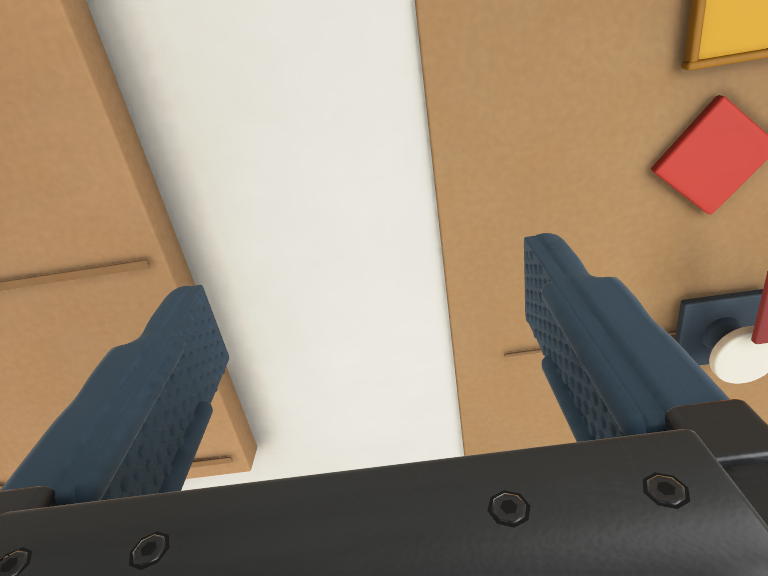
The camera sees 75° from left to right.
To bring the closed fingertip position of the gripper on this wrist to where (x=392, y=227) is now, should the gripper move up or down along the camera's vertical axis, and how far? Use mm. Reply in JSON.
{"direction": "up", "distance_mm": 46}

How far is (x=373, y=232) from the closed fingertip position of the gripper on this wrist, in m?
0.199

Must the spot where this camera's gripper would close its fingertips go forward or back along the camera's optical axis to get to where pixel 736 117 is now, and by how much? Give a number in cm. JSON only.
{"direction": "forward", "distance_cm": 14.9}

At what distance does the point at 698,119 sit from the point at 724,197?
0.057 metres

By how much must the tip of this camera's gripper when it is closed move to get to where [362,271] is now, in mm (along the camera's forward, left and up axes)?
(209, 11, 16)

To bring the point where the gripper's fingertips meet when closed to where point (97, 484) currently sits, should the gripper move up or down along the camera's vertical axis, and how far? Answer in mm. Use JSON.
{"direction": "down", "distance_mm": 30}

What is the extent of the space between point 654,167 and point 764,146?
0.065 metres

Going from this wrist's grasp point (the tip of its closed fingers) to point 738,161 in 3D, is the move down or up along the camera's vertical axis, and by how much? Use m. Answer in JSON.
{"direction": "up", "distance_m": 0.084}

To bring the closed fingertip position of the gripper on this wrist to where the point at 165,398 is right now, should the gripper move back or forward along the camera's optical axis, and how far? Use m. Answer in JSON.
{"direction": "back", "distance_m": 0.034}

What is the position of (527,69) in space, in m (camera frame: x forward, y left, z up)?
(0.295, -0.085, 0.129)

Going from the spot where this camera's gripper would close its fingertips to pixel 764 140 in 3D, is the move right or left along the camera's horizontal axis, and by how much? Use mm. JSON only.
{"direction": "right", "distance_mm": 240}

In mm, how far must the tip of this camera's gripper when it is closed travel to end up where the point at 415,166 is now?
193

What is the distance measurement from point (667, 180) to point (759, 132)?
2.24 inches

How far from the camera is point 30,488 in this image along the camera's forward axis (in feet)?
0.275

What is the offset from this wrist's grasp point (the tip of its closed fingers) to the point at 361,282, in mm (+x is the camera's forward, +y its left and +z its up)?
(213, 12, 8)

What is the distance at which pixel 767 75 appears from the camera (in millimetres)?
298

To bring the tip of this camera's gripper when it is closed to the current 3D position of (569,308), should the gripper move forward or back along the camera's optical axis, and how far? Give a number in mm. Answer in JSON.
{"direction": "back", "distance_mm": 44}

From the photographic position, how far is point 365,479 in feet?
0.212

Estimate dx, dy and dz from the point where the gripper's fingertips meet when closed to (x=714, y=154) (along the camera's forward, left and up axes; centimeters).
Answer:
(15.9, -21.2, 8.7)

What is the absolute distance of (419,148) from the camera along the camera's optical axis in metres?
0.320
